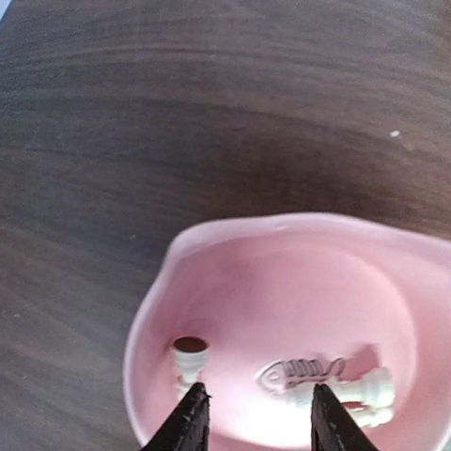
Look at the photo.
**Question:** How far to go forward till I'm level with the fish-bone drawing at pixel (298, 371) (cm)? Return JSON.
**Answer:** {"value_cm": 2.6}

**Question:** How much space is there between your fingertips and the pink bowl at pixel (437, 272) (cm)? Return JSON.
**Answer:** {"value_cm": 6.9}

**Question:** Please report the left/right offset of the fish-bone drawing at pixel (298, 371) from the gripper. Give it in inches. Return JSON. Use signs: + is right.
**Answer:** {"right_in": 0.6}

